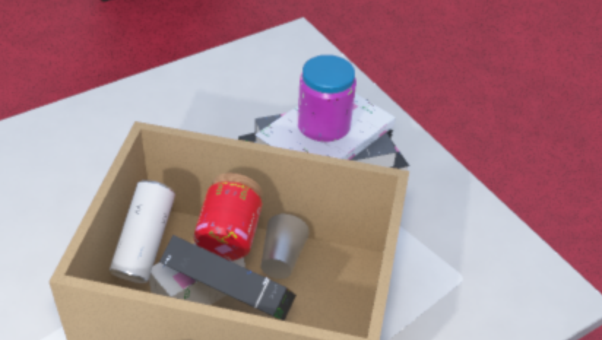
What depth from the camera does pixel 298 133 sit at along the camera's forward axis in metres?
1.285

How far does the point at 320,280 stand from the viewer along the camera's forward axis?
3.898ft

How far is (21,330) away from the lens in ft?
3.629

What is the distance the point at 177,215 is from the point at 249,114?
0.884 feet

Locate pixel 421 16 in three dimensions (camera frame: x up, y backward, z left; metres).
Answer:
(0.521, -2.788, -0.410)

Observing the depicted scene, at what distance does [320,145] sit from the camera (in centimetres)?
126.8

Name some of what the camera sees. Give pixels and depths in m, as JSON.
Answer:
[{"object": "cup", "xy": [282, 245], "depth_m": 1.157}, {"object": "jar", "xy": [230, 216], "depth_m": 1.066}, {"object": "can", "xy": [142, 231], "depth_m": 1.069}]

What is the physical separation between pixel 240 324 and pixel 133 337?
16.2 cm

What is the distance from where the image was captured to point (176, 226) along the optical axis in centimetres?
124.9

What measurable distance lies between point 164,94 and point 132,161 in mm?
356

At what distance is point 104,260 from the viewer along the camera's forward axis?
110.1cm

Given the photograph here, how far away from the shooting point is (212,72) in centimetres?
152.9

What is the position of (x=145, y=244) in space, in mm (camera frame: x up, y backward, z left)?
(-99, -1067, 207)

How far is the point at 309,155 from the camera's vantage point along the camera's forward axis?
113.5 centimetres
